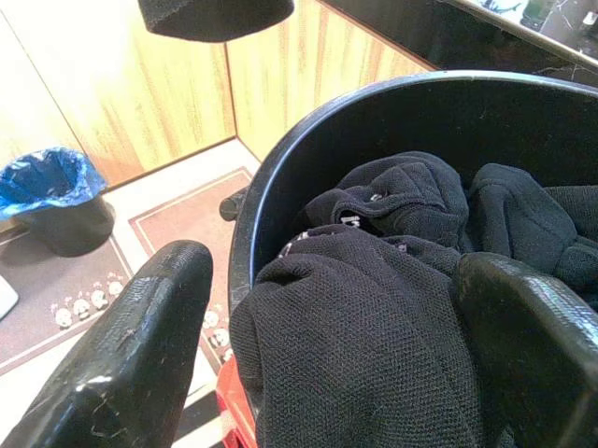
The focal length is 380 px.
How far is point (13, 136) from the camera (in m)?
0.967
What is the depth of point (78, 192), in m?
0.954
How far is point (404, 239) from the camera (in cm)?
17.1
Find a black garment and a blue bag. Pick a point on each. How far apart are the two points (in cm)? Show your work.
Black garment: pixel (353, 358), depth ≈ 8.1 cm
Blue bag: pixel (54, 176), depth ≈ 105.3 cm
Gap across the image ≈ 71.7 cm
Depth gap = 105.3 - 8.1 = 97.2 cm
Straight-line distance = sqrt(gap across the image^2 + depth gap^2) = sqrt(71.7^2 + 97.2^2) = 120.8 cm
